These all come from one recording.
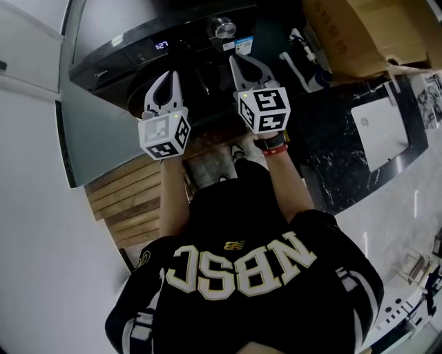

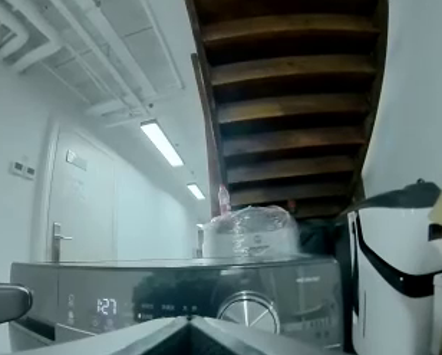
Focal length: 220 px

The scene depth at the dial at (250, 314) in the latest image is 0.19 m.
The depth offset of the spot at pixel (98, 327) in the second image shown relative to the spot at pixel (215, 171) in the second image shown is -1.91 m.
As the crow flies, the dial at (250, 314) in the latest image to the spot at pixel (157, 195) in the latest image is 3.63 m.
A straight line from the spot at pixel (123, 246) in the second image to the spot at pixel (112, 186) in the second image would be 0.75 m long.
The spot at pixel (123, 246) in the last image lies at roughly 2.34 m from the camera.
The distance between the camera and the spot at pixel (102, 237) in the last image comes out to 1.98 m.
